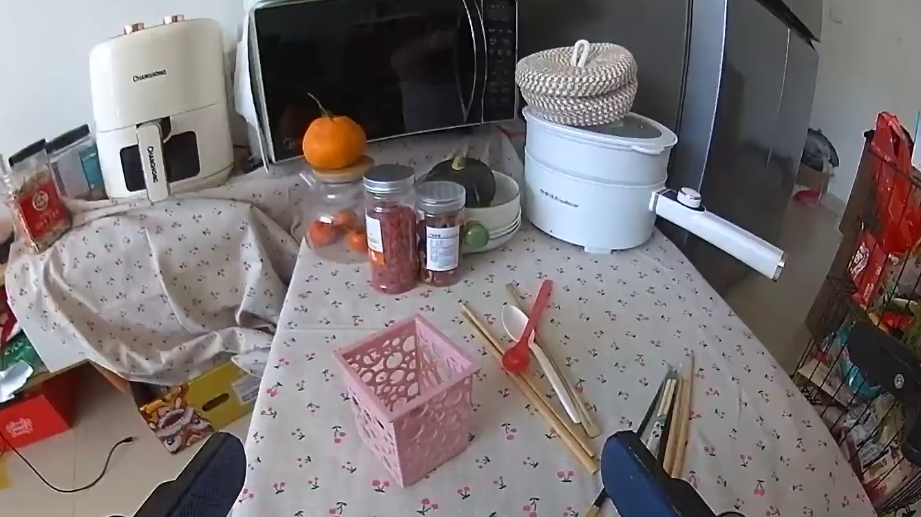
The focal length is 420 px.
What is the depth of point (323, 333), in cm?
46.6
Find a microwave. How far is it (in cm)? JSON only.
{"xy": [403, 60], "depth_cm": 58.3}
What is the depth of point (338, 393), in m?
0.401
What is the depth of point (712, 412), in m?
0.354
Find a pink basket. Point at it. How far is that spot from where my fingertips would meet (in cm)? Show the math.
Where the fingertips would meet: pixel (426, 424), depth ≈ 13.1 cm
Pink basket: pixel (407, 379), depth ≈ 36.0 cm
Forward = object depth - fingertip depth = 36.0 - 13.1 = 22.9 cm
Right of the fingertips ≈ -1.7 cm
Down from the fingertips ≈ 2.1 cm
Straight-line distance = √(forward² + right² + down²) = √(22.9² + (-1.7)² + 2.1²) = 23.1 cm
